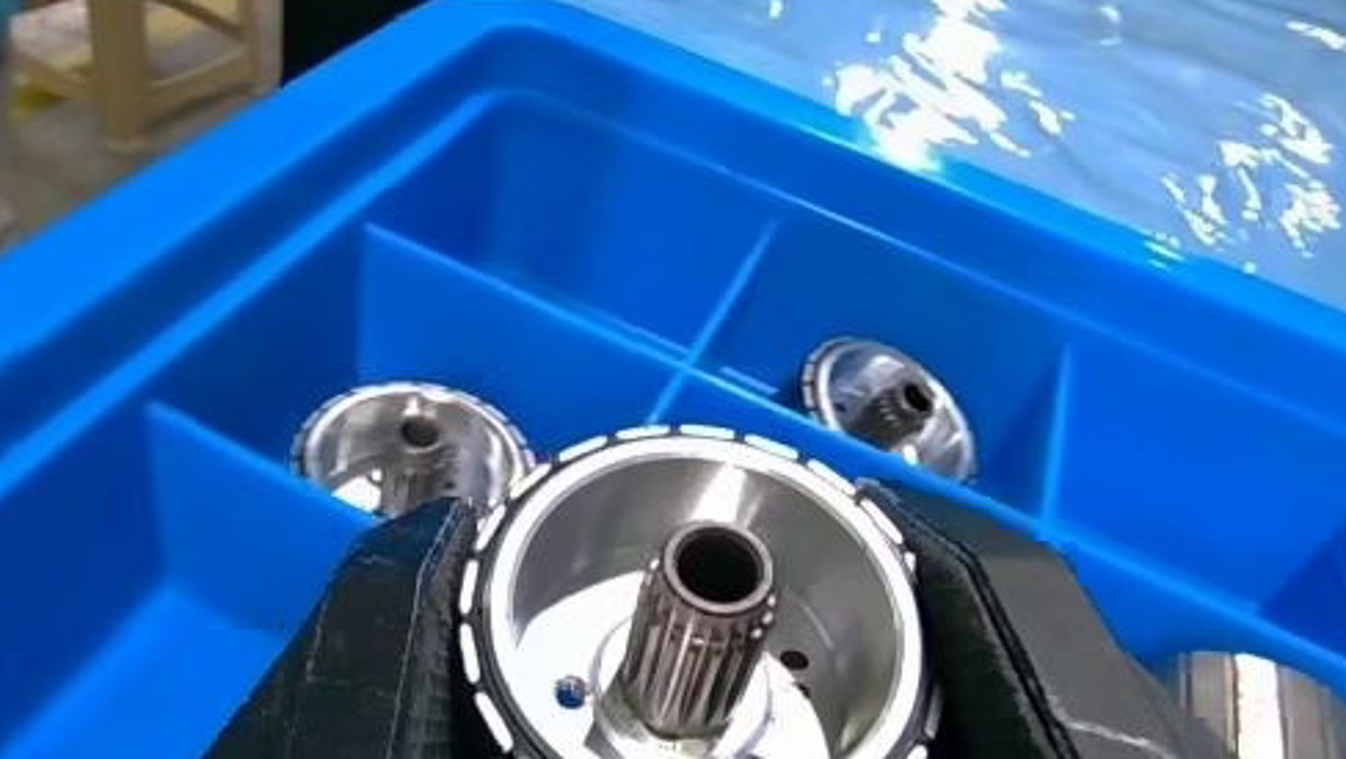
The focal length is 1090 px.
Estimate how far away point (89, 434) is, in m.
0.125
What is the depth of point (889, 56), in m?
0.367
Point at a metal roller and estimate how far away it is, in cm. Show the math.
Location: (693, 672)
Edges: (469, 709), (923, 652)
Span in pixels = sqrt((923 - 469)^2 + (709 - 652)^2) = 458 px
True span: about 3.3 cm
Distance from the camera = focal length * true span / span in pixels = 1090 * 3.3 / 458 = 7.9 cm
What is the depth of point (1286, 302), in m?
0.173
